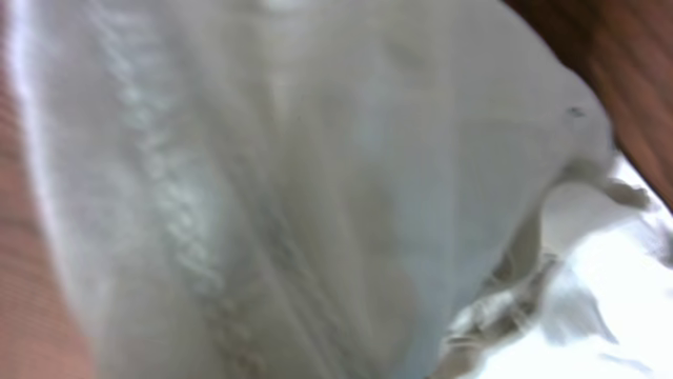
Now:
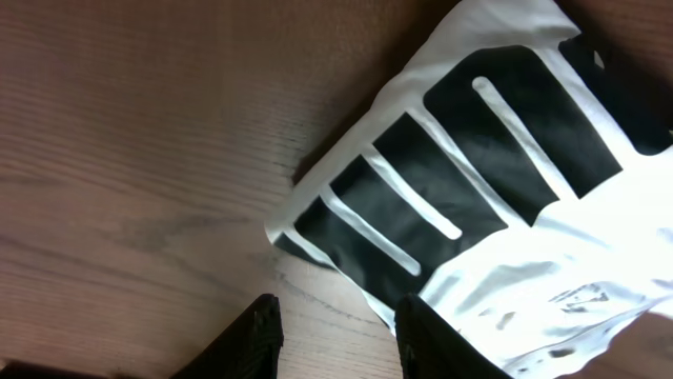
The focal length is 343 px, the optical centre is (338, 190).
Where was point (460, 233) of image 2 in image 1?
out of view
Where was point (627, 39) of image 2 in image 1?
out of view
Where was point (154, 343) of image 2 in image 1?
out of view
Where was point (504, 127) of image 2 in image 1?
out of view
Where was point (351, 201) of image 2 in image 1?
out of view
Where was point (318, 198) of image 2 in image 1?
out of view
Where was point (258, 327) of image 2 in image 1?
on the gripper
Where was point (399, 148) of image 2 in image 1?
out of view
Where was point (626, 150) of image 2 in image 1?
out of view
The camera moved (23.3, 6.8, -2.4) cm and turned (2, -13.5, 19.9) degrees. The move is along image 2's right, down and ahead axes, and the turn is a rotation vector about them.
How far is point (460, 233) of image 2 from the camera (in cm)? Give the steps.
Match in image 1: out of view, so can't triangulate
Depth ≈ 16.9 cm
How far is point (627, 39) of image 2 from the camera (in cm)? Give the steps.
Match in image 1: out of view, so can't triangulate
Depth ≈ 18.5 cm
